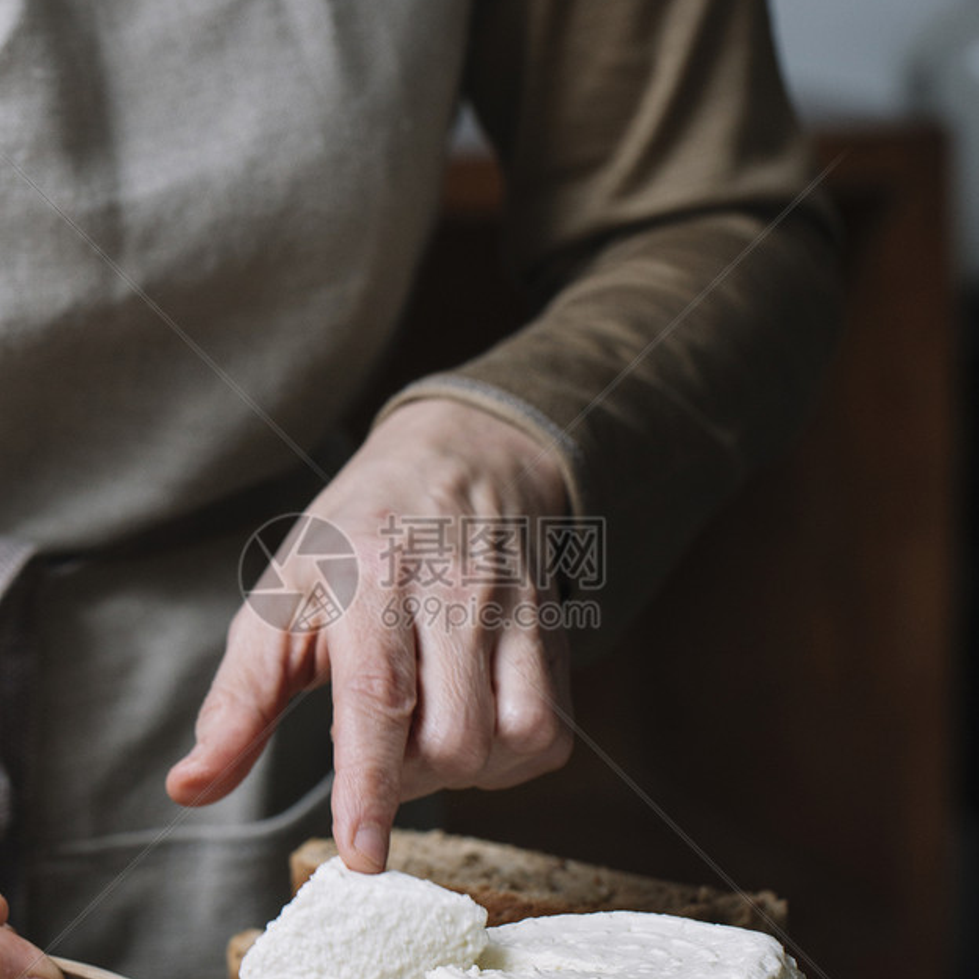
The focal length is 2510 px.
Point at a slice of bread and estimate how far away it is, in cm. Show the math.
Location: (548, 882)
Edges: (298, 849), (788, 915)
Apparent size = √((788 - 298)² + (915 - 849)²) = 494 px
Actual size ≈ 14.7 cm
Distance = focal length · actual size / apparent size = 2510 · 14.7 / 494 = 74.7 cm
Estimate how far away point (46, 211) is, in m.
0.761
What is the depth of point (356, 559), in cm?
67.9
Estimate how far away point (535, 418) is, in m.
0.724
